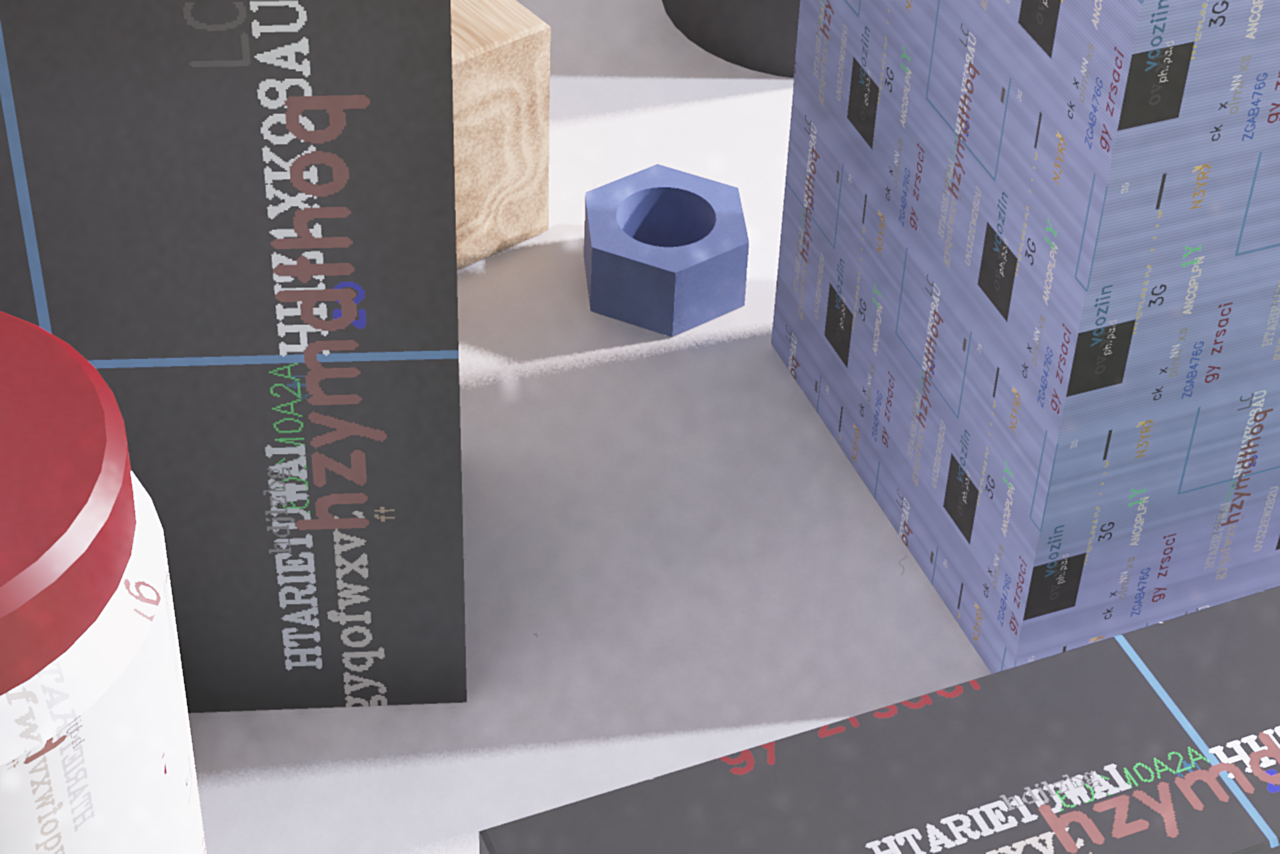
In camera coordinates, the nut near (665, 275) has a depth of 49.7 cm.
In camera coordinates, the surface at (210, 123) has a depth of 34.6 cm.
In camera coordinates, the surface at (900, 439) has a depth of 45.4 cm.
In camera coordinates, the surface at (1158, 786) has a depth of 37.2 cm.
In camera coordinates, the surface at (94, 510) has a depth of 27.2 cm.
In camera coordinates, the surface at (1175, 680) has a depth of 38.8 cm.
